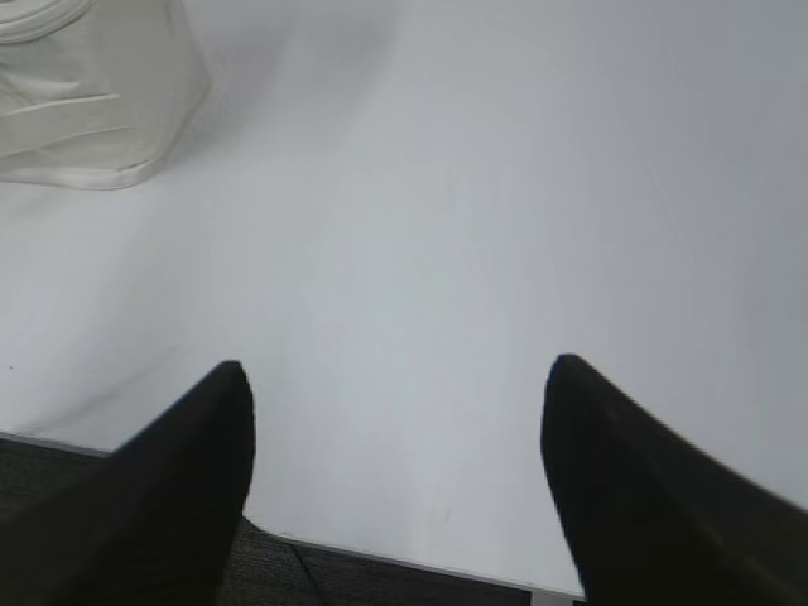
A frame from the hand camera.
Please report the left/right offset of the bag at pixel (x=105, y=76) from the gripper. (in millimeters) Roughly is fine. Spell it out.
Left by one hundred fifty-five millimetres.
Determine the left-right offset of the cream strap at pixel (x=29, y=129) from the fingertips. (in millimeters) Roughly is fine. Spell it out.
Left by two hundred eleven millimetres.
